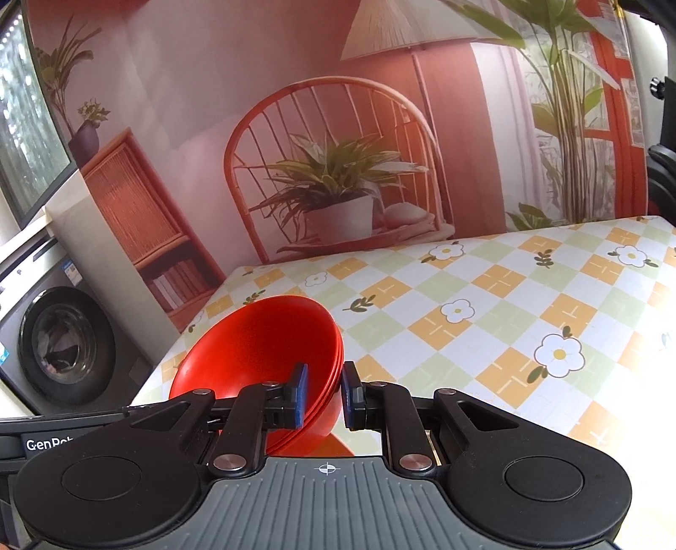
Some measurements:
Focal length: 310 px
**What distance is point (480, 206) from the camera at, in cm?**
Roughly 56.4cm.

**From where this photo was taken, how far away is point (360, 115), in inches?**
Point (360, 115) sits about 19.2in away.

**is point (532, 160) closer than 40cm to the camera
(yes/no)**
no

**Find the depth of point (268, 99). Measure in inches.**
I'd estimate 18.7in.

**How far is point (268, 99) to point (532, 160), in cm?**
About 50.8cm apart.

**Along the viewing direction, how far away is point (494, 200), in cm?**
Depth: 54.7cm.

